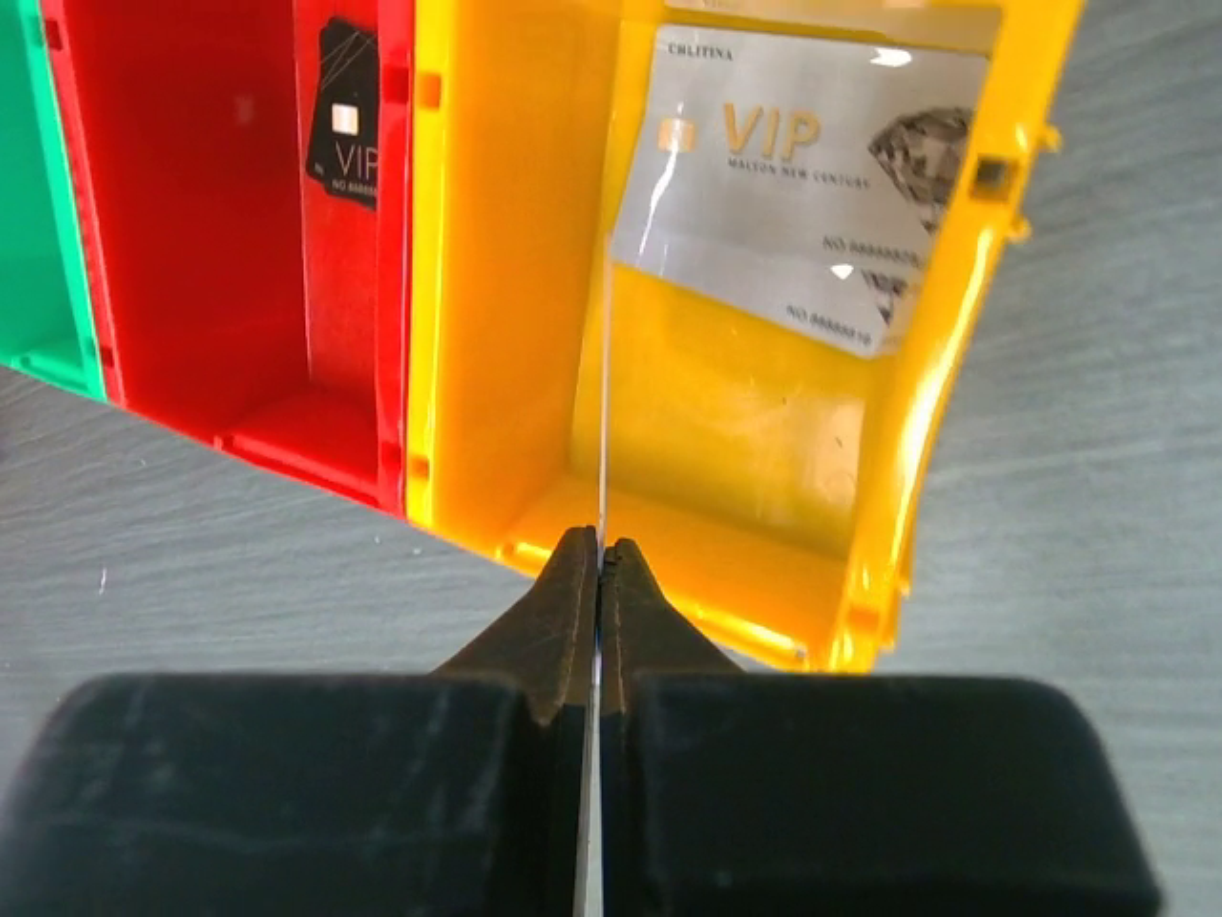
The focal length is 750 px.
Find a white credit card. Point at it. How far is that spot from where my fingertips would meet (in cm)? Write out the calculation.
Where the fingertips would meet: at (599, 548), depth ~ 14.9 cm
White credit card: at (799, 161), depth ~ 19.7 cm
Ahead = object depth - fingertip depth = 19.7 - 14.9 = 4.8 cm
Right of the fingertips ~ 5.2 cm
Down from the fingertips ~ -9.6 cm
Straight-line distance = sqrt(ahead**2 + right**2 + down**2) = sqrt(4.8**2 + 5.2**2 + (-9.6)**2) = 11.9 cm
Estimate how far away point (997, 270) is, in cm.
19.5
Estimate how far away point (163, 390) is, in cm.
24.7
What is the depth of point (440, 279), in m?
0.17
